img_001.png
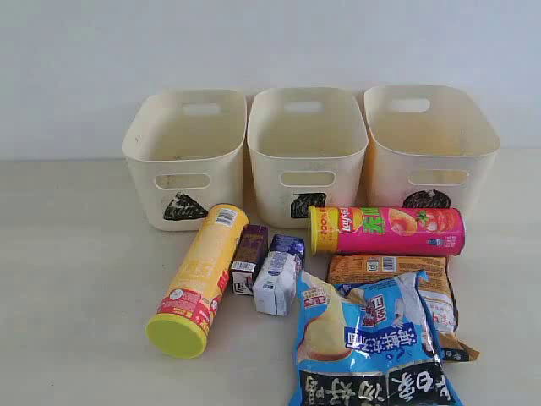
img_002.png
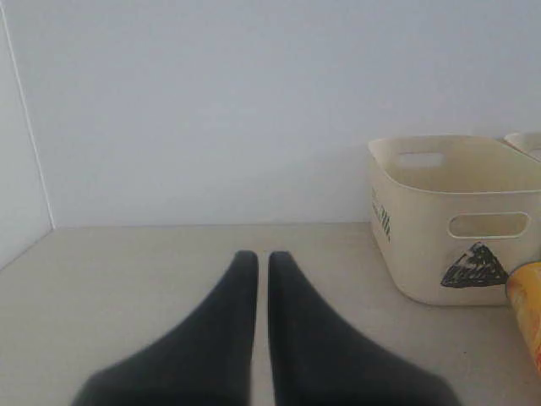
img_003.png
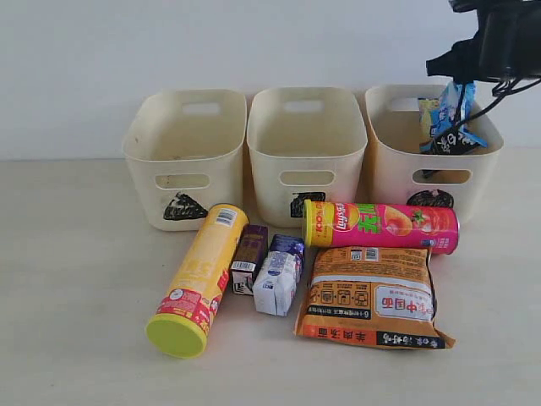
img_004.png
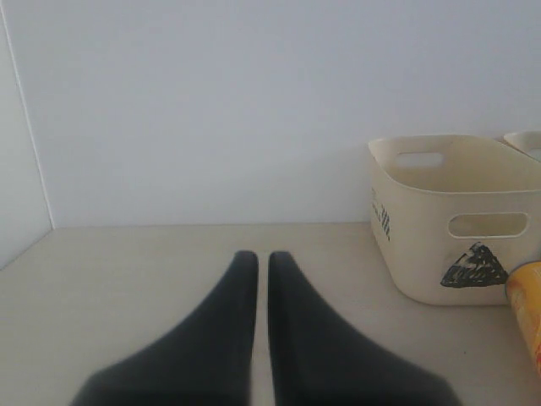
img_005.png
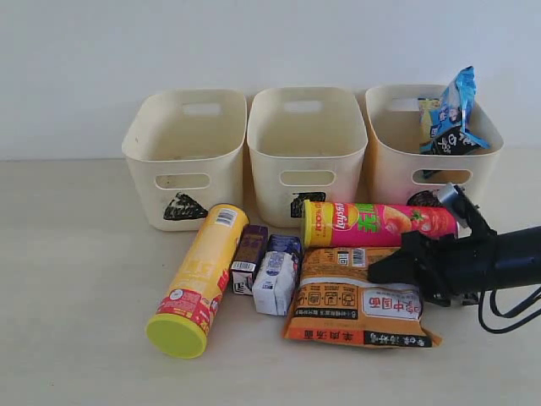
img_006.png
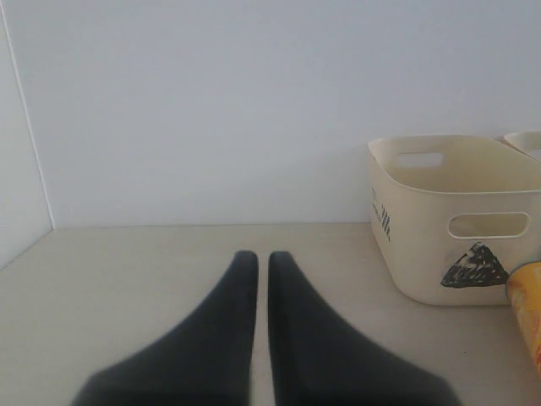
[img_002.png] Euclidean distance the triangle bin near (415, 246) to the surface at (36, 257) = 42 cm
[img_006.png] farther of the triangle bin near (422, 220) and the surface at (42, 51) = The surface at (42, 51)
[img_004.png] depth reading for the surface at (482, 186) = 45 cm
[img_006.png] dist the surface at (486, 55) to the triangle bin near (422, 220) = 25 cm
